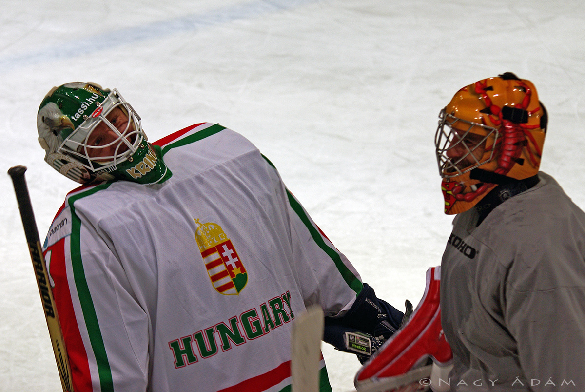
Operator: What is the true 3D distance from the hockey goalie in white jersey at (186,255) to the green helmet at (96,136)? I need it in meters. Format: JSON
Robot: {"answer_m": 0.33}
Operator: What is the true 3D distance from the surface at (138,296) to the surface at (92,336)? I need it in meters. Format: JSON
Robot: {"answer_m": 0.12}
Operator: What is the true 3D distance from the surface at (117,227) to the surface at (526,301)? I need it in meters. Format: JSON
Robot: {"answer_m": 0.82}
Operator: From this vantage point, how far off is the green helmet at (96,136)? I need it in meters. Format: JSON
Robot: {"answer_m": 2.09}
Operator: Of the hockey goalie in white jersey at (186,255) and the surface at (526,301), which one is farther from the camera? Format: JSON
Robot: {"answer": "hockey goalie in white jersey at (186,255)"}
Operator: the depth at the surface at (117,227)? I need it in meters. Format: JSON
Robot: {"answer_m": 1.98}
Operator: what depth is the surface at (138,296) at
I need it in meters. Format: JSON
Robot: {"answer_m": 1.97}
